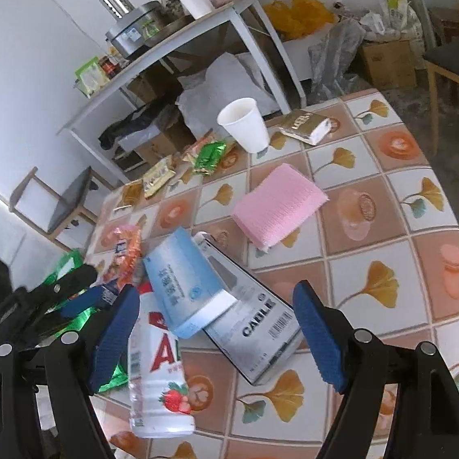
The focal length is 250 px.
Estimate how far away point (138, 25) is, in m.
0.763
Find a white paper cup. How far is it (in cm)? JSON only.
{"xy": [245, 122], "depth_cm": 38.1}
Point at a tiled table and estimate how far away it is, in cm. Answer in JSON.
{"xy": [400, 240], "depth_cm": 21.2}
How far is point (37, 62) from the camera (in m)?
1.473
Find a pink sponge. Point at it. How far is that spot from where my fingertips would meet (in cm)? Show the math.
Where the fingertips would meet: pixel (215, 293), depth: about 12.9 cm
Pink sponge: pixel (278, 207), depth: about 29.9 cm
Forward = object depth - fingertip depth = 29.9 - 12.9 = 17.0 cm
Right of the fingertips: about 7.8 cm
Down from the fingertips: about -5.6 cm
Total distance = sqrt(forward^2 + right^2 + down^2) = sqrt(17.0^2 + 7.8^2 + (-5.6)^2) = 19.5 cm
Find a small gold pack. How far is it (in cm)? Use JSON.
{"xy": [302, 122], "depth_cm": 37.4}
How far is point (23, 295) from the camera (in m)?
0.140
